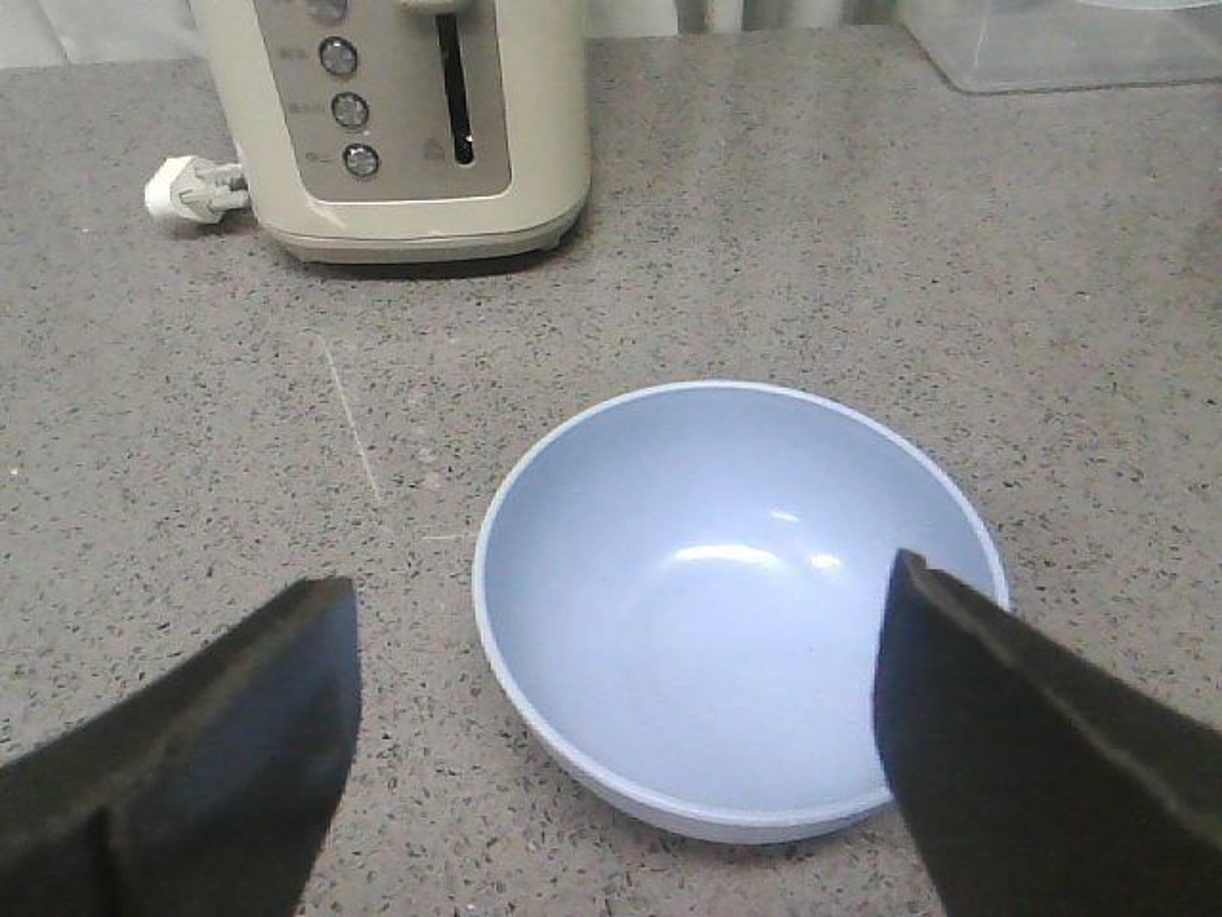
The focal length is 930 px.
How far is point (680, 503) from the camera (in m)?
0.298
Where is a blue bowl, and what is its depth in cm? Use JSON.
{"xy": [736, 600], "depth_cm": 29.1}
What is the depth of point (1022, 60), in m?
0.524
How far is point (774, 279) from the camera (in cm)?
41.9
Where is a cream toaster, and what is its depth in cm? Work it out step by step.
Position in the image: (394, 115)
Opposite edges: (231, 130), (587, 130)
Apparent size = 587 − 231 = 356 px
True size ≈ 14.2 cm
Distance from the camera = focal length × true size ÷ apparent size = 930 × 14.2 ÷ 356 = 37.1 cm
